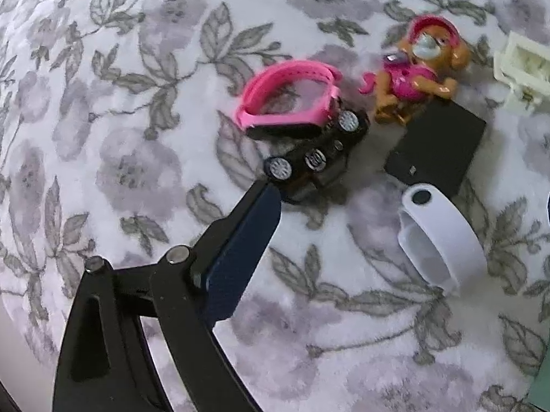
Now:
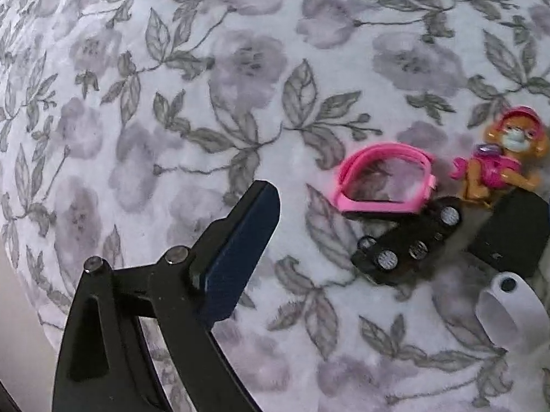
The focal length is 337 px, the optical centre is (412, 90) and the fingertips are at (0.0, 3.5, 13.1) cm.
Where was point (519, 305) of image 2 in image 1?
[440, 225]
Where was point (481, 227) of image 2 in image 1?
[397, 143]
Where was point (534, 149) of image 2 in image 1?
[450, 57]
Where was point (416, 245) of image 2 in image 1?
[314, 154]
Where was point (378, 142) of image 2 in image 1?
[284, 63]
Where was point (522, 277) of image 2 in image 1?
[442, 191]
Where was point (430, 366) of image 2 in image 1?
[355, 310]
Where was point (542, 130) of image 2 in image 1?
[458, 38]
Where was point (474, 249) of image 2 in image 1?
[391, 168]
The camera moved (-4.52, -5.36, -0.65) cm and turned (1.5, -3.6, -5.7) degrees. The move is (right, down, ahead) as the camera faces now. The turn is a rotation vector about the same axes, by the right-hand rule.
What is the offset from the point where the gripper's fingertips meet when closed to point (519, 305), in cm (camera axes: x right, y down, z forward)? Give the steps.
Same point in image 1: (440, 225)
Lens distortion: too large to triangulate
Estimated depth ≈ 15.0 cm
Right of the camera ≈ 5.9 cm
Down from the camera ≈ 11.8 cm
From the fingertips = (right, down, depth) - fingertips = (5.9, 11.8, 15.0) - (0.0, 3.5, 13.1) = (5.9, 8.3, 1.9) cm
Between the fingers? no
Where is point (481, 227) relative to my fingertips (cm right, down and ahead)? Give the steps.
Same point in image 1: (397, 143)
Lens distortion: too large to triangulate
Estimated depth ≈ 19.2 cm
Right of the camera ≈ 4.3 cm
Down from the camera ≈ 8.4 cm
From the fingertips = (right, down, depth) - fingertips = (4.3, 8.4, 19.2) - (0.0, 3.5, 13.1) = (4.3, 4.9, 6.1) cm
Between the fingers? no
